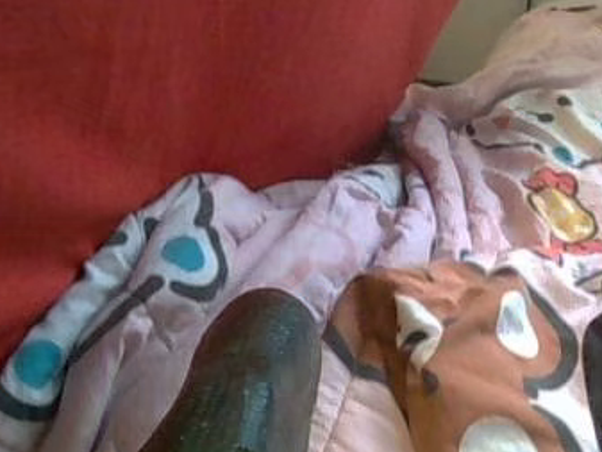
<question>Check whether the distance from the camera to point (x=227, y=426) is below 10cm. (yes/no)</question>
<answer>yes</answer>
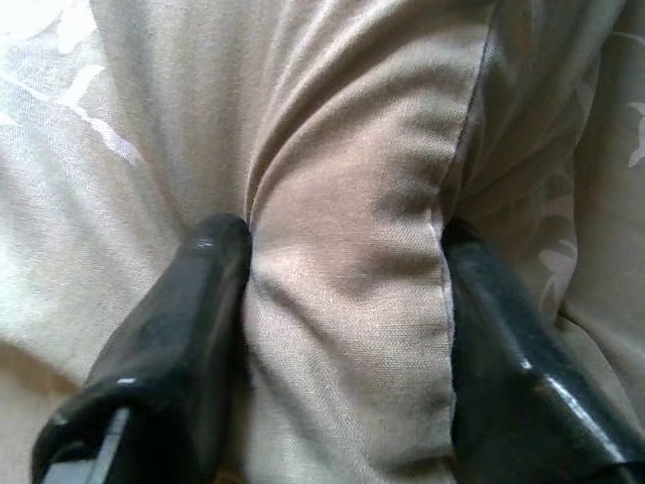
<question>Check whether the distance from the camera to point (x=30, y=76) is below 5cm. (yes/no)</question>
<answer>no</answer>
